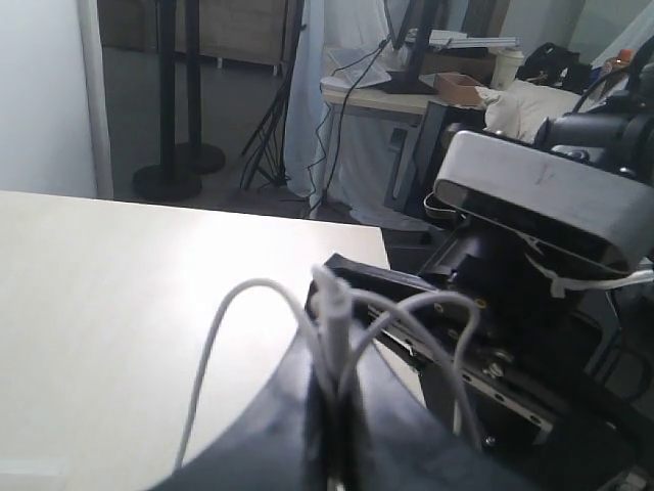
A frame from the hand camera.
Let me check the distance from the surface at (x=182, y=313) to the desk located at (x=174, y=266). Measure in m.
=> 0.10 meters.
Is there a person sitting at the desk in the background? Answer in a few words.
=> No, nobody is there.
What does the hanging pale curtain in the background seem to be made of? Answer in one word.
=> Fabric
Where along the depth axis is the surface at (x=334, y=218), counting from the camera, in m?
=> 2.29 meters.
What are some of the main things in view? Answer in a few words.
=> White tabletop, robot arm, cables, cluttered desk, curtain
